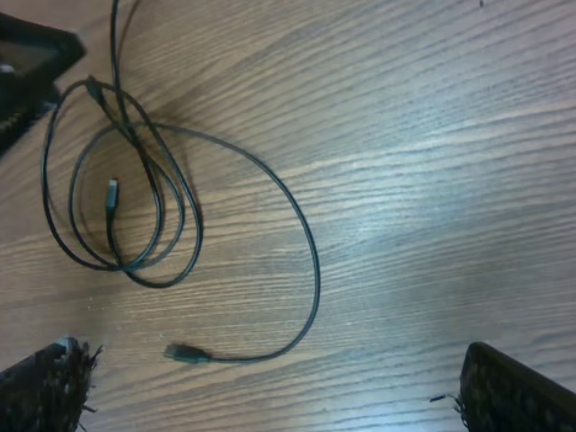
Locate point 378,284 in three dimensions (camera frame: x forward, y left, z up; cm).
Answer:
(33.2, -7.5, -5.7)

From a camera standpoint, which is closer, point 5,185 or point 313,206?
point 313,206

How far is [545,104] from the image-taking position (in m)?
0.289

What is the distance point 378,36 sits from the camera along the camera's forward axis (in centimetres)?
32.7

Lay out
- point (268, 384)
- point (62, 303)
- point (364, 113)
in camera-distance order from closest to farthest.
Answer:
1. point (364, 113)
2. point (268, 384)
3. point (62, 303)

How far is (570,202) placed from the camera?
28.5 centimetres

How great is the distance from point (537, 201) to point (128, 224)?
0.372 m

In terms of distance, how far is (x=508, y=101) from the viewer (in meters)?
0.297

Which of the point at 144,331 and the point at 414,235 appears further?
the point at 144,331

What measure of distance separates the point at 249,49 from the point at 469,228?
24.6cm

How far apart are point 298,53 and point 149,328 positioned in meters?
0.308

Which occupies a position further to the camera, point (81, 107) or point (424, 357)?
point (81, 107)

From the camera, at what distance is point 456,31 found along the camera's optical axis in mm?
308

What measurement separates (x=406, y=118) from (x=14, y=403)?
31.2 centimetres

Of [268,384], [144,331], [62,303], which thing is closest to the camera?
[268,384]

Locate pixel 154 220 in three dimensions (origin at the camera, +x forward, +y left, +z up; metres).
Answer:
(0.407, 0.137, -0.005)

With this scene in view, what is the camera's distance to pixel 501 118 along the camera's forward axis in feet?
0.980

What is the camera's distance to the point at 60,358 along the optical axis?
0.080 m

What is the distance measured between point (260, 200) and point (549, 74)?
0.244 meters

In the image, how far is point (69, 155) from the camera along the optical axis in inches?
17.45

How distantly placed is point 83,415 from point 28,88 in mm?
385

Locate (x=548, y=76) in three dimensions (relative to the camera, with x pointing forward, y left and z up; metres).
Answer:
(0.288, -0.187, 0.100)

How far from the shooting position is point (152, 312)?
0.411 metres
